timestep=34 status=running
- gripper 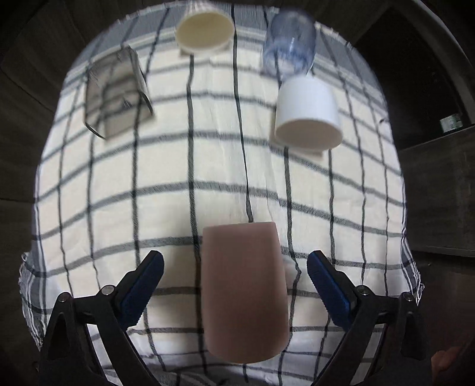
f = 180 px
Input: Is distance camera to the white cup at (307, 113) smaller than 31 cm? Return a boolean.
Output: true
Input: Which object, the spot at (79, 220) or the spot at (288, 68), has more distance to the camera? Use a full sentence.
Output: Measured from the camera, the farther of the spot at (79, 220) and the spot at (288, 68) is the spot at (288, 68).
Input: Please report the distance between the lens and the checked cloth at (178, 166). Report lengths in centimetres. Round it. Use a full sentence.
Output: The camera is separated from the checked cloth at (178, 166) by 17 cm.
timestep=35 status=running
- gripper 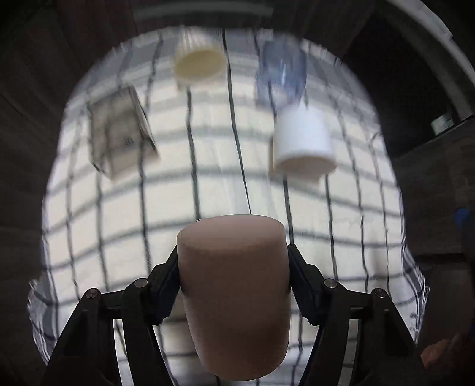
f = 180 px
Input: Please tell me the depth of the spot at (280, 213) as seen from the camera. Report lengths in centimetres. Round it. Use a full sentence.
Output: By my estimate, the spot at (280, 213) is 21 cm from the camera.
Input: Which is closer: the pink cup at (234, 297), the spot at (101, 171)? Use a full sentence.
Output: Weighing the pink cup at (234, 297) against the spot at (101, 171) for camera distance, the nearer is the pink cup at (234, 297).
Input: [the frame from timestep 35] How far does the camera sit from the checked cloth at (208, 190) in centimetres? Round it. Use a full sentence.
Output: The checked cloth at (208, 190) is at a depth of 21 cm.
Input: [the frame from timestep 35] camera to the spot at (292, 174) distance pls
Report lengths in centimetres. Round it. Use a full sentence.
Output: The spot at (292, 174) appears at a camera distance of 22 cm.
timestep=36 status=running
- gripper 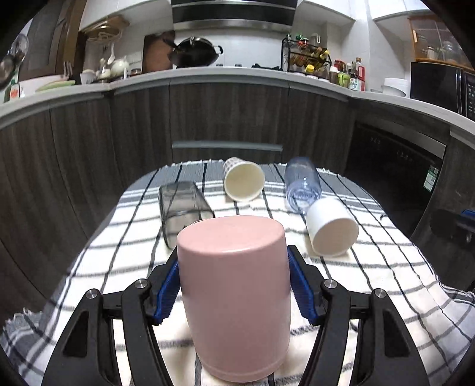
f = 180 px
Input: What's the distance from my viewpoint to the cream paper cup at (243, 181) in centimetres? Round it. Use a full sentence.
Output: The z-distance from the camera to the cream paper cup at (243, 181) is 32 cm.
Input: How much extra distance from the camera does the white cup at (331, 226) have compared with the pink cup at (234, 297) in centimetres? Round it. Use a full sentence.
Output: In this image, the white cup at (331, 226) is behind the pink cup at (234, 297) by roughly 12 cm.
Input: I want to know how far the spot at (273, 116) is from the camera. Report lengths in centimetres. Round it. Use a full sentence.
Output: The estimated depth of the spot at (273, 116) from the camera is 84 cm.
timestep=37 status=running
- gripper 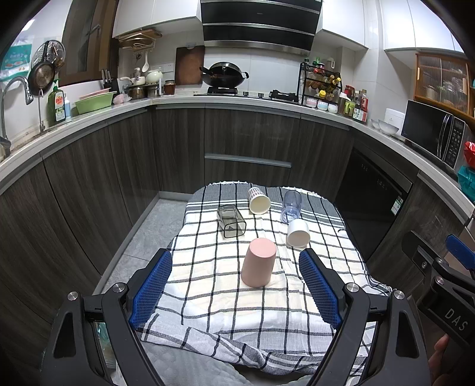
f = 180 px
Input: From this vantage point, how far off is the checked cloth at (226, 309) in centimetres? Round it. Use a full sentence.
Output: From where the picture was taken, the checked cloth at (226, 309) is about 34 cm away.
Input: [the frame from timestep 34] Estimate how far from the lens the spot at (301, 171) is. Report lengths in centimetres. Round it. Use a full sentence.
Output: From where the picture was taken, the spot at (301, 171) is about 19 cm away.
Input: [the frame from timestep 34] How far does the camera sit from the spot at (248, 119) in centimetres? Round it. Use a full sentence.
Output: The range from the camera to the spot at (248, 119) is 19 cm.
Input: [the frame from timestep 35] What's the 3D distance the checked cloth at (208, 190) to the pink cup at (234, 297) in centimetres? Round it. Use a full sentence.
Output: As the crow flies, the checked cloth at (208, 190) to the pink cup at (234, 297) is 14 cm.
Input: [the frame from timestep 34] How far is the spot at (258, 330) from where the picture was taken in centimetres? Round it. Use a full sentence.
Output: The distance between the lens and the spot at (258, 330) is 10 cm.
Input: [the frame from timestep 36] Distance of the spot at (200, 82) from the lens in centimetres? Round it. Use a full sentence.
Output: The camera sees the spot at (200, 82) at a depth of 74 cm.
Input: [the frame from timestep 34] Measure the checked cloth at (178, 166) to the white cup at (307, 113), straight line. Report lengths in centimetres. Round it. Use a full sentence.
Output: Taking depth into account, the checked cloth at (178, 166) and the white cup at (307, 113) are 13 cm apart.
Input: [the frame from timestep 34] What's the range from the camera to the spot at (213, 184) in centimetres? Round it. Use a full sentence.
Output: The camera sees the spot at (213, 184) at a depth of 18 cm.
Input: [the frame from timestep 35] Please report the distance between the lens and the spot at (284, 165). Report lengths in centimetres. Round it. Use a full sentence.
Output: By my estimate, the spot at (284, 165) is 20 cm from the camera.
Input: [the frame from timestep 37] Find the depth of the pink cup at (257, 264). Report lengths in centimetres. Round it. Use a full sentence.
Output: The distance from the camera to the pink cup at (257, 264) is 36 cm.
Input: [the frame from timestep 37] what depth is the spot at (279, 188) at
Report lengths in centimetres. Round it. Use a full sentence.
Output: The image puts the spot at (279, 188) at a depth of 79 cm.
